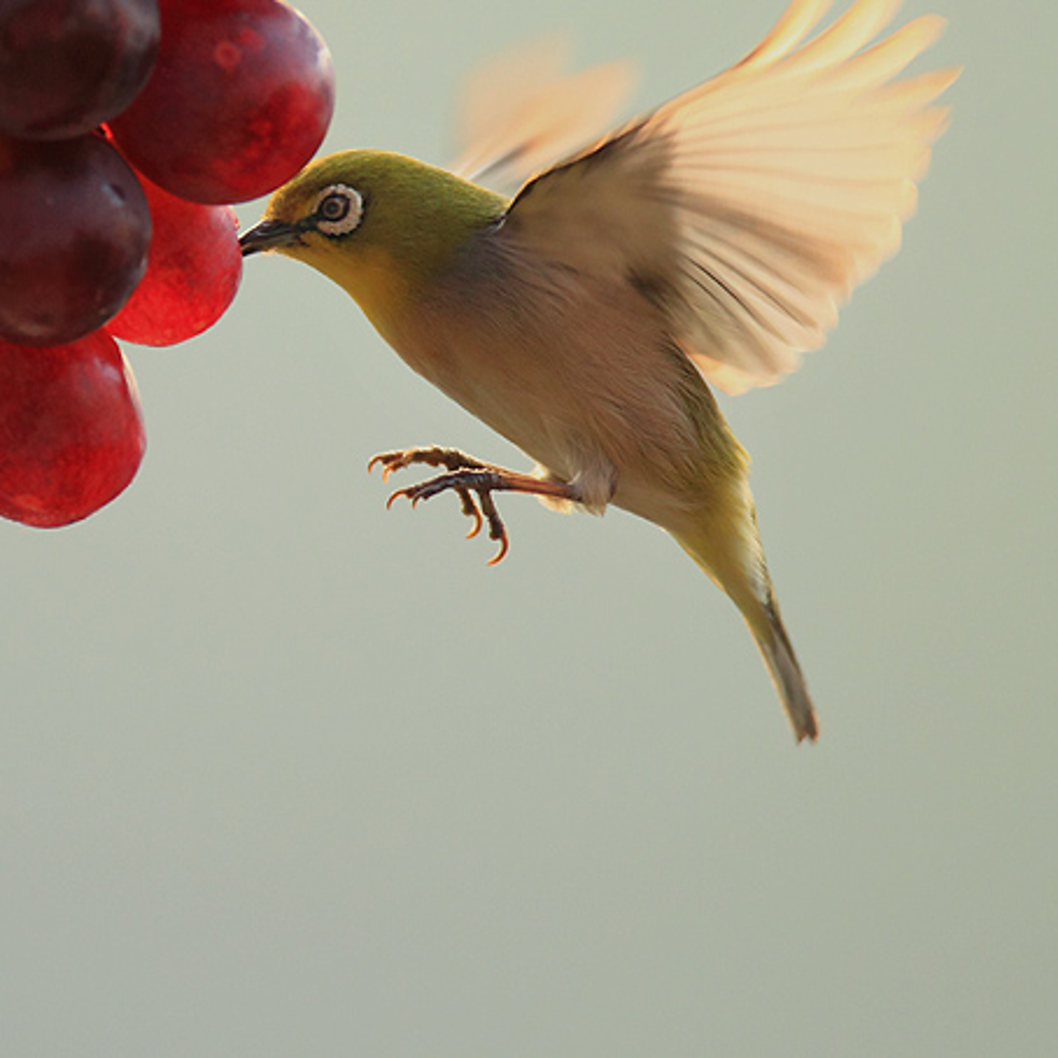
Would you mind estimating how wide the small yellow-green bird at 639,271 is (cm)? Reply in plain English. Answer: A gripper closing on the small yellow-green bird at 639,271 needs an opening of about 9.3 cm.
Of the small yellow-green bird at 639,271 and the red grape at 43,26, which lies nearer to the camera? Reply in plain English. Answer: Of the small yellow-green bird at 639,271 and the red grape at 43,26, the shallower in depth is the red grape.
